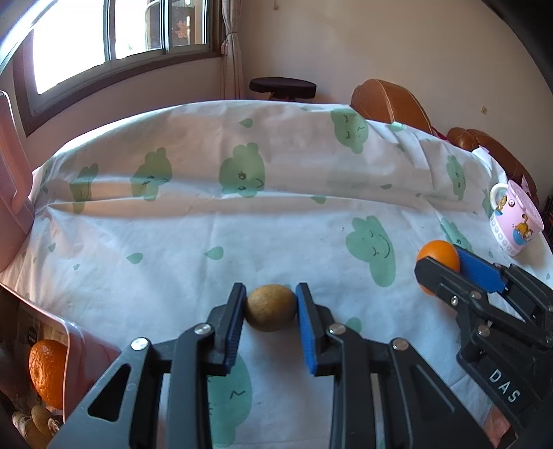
Q: Judging from the image, how far is the surface at x=131, y=98 from the surface at x=317, y=167 (centimeters)? Roughly is fine. Digits only.
A: 130
Q: Which of the surface at x=388, y=141 and the surface at x=220, y=82 is at the greater distance from the camera?
A: surface at x=220, y=82
Q: Distance of the surface at x=317, y=167 from the lens (centimeters)? Roughly is fine. Digits only.
A: 19
Q: Where along the depth axis is the surface at x=297, y=328, counting from the camera (centimeters)? Roughly is fine. Digits only.
A: 12
Q: Estimate the distance between the camera and the surface at x=131, y=98. Answer in centimeters. Roughly is fine. Digits only.
A: 84
